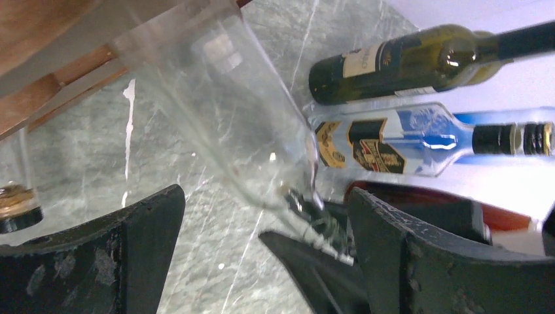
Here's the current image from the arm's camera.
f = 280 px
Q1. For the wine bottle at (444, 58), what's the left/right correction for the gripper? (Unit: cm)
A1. Approximately 18.1 cm right.

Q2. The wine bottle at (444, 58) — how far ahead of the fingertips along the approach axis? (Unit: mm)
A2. Roughly 190 mm ahead of the tips.

